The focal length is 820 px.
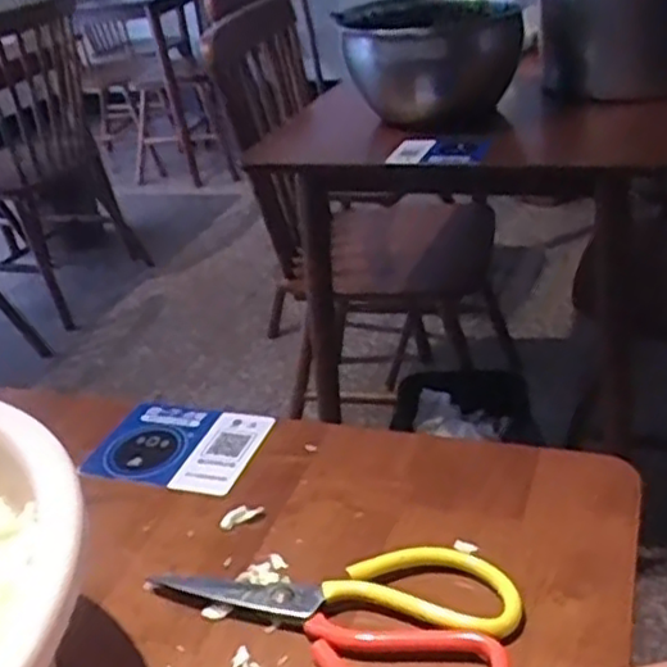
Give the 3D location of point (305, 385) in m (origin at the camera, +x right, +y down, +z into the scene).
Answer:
(-0.056, 0.105, 1.654)

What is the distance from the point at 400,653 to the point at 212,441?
24.5cm

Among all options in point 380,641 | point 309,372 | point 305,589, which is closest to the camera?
point 380,641

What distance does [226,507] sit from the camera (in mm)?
549

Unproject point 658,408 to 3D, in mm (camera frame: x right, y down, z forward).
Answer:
(595, 137, 1486)

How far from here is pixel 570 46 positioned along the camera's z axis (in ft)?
5.088

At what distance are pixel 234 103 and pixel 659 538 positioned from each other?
1241mm

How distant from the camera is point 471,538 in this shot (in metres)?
0.490

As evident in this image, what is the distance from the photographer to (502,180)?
105.3 centimetres

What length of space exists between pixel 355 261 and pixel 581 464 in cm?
120.9

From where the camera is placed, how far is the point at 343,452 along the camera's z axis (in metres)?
0.591

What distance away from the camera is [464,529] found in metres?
0.497

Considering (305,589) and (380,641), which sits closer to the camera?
(380,641)

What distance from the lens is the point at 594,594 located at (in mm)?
438

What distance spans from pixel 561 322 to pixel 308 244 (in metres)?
1.381

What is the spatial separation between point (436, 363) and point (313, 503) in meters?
1.839

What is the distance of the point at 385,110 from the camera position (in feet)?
4.323

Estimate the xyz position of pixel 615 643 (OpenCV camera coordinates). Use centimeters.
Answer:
(14.1, 15.5, 40.5)

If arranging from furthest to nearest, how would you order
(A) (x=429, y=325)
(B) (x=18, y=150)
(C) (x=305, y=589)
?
(B) (x=18, y=150) → (A) (x=429, y=325) → (C) (x=305, y=589)

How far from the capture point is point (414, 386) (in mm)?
1540

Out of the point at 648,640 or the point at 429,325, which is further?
the point at 429,325

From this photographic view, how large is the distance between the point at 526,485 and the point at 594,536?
0.205 ft

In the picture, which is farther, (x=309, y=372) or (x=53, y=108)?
(x=53, y=108)
